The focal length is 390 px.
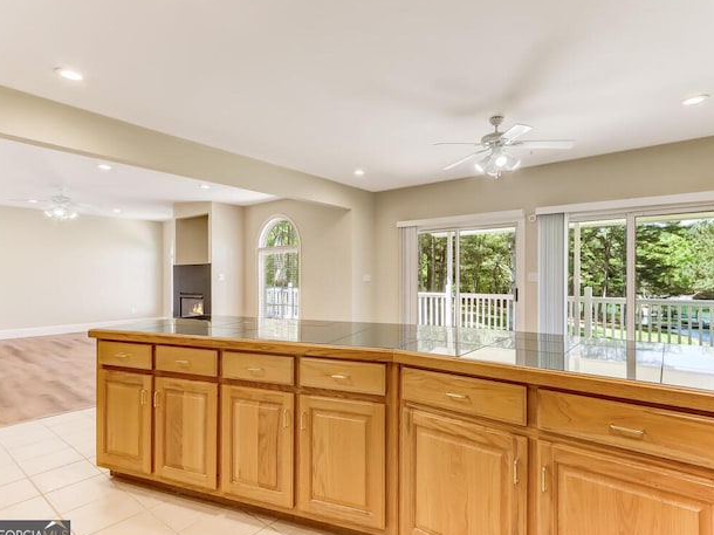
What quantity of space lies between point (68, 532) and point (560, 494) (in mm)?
2283

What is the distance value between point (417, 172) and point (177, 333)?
354 centimetres

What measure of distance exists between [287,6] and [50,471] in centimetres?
315

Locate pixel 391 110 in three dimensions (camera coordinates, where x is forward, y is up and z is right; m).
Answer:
(3.07, 1.23, 0.27)

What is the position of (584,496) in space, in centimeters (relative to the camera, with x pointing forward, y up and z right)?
(130, -76, 76)

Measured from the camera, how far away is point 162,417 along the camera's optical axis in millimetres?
2206

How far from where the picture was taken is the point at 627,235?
409cm

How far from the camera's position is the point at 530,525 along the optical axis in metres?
1.40

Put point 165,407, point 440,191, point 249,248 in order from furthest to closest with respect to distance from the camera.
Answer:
point 249,248 → point 440,191 → point 165,407

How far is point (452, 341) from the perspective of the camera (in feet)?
6.42

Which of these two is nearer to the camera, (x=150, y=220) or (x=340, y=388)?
(x=340, y=388)

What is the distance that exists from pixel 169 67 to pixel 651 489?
3.09 metres

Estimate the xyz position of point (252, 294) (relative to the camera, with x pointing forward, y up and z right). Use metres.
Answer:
(7.49, -0.51, -1.98)

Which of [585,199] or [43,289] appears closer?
[585,199]

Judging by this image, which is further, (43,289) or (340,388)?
(43,289)

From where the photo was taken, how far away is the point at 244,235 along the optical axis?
7569mm

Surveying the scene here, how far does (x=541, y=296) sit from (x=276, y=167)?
3.44 m

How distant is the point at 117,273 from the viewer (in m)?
9.12

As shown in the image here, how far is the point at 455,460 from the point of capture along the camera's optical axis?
61.3 inches

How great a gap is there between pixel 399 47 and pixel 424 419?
1977 millimetres

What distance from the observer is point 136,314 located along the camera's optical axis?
9.43m

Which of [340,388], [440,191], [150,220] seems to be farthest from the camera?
[150,220]

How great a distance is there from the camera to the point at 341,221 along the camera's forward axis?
231 inches
